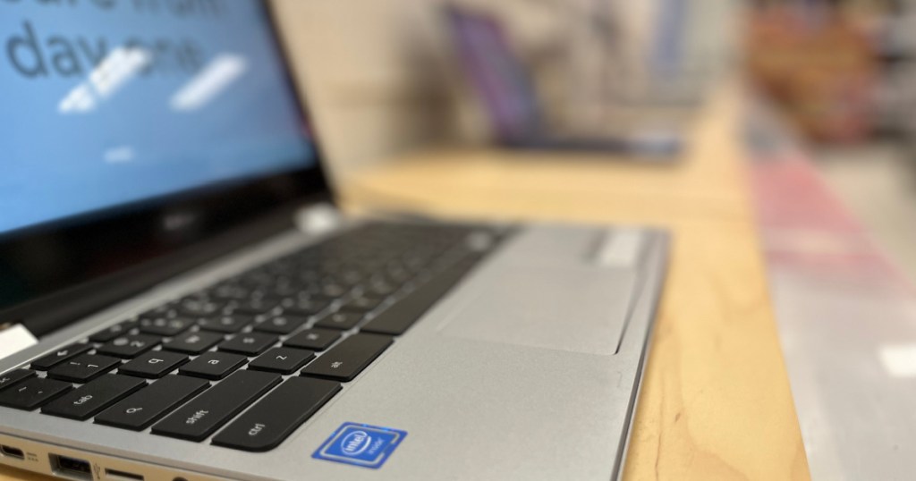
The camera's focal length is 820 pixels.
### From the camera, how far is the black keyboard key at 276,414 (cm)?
17.7 cm

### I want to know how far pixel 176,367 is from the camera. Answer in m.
0.198 m

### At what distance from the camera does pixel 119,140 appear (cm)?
25.7 cm

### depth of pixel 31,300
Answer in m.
0.217 m

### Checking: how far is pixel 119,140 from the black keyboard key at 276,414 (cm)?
12.5 cm

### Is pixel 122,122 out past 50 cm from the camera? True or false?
false

